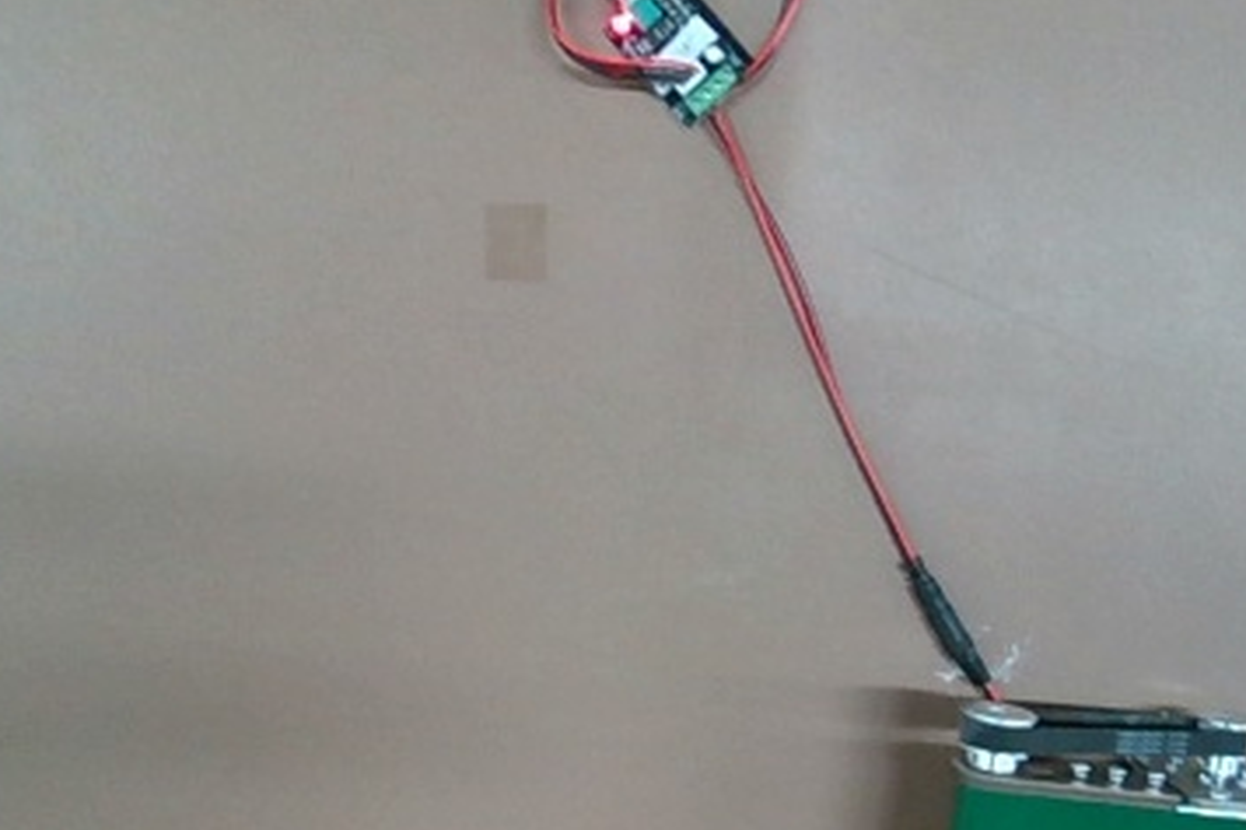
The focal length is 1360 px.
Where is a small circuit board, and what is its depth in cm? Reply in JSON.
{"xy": [663, 22], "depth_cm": 50.7}
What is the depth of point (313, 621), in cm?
54.5
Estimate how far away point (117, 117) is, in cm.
51.3
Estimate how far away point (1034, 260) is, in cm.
53.2
